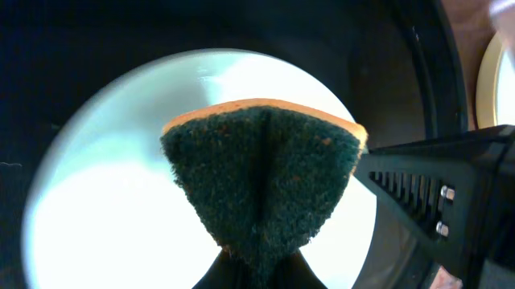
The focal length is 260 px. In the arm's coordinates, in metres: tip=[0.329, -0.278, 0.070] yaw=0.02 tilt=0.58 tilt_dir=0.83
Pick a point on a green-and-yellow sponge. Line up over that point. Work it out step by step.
Green-and-yellow sponge: pixel (261, 181)
Where the gripper would land: (211, 195)
Offset right in the picture ≈ -0.009 m, ignoring height (the point only appears right of the landing spot because of the viewpoint)
Offset up in the picture ≈ 0.025 m
Picture right, in the arm's axes = (cos(yaw), sin(yaw)) = (cos(0.02), sin(0.02)) = (1.000, 0.020)
Picture up, in the arm's axes = (-sin(yaw), cos(yaw)) = (-0.020, 1.000)
Move = offset right * picture right + offset up * picture up = -0.009 * (1.000, 0.020) + 0.025 * (-0.020, 1.000) = (-0.009, 0.025) m
Target = tip + move = (0.329, -0.278) + (-0.009, 0.025) = (0.320, -0.253) m
Distance to move = sqrt((-0.009)^2 + 0.025^2) = 0.027 m
Lined up to begin with (within 0.02 m)? 0.027 >= 0.02, so no
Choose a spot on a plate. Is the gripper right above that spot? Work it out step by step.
Plate: pixel (105, 201)
Where the gripper would land: (211, 195)
Offset right in the picture ≈ -0.056 m
Offset up in the picture ≈ 0.001 m
Picture right, in the arm's axes = (cos(yaw), sin(yaw)) = (cos(0.02), sin(0.02)) = (1.000, 0.020)
Picture up, in the arm's axes = (-sin(yaw), cos(yaw)) = (-0.020, 1.000)
Move = offset right * picture right + offset up * picture up = -0.056 * (1.000, 0.020) + 0.001 * (-0.020, 1.000) = (-0.056, 0.000) m
Target = tip + move = (0.329, -0.278) + (-0.056, 0.000) = (0.273, -0.278) m
Distance to move = sqrt((-0.056)^2 + 0.000^2) = 0.056 m
Lined up (within 0.02 m)? 0.056 >= 0.02, so no
